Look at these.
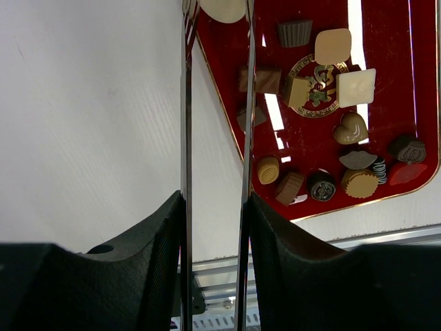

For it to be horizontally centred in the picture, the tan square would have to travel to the left.
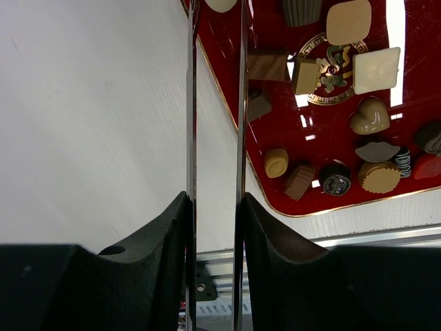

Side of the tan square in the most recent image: right.
